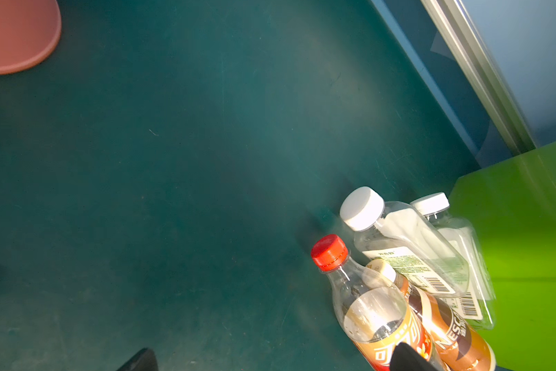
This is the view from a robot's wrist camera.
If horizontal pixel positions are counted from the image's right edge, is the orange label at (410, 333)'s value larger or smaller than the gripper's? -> smaller
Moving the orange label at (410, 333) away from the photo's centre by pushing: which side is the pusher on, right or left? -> left
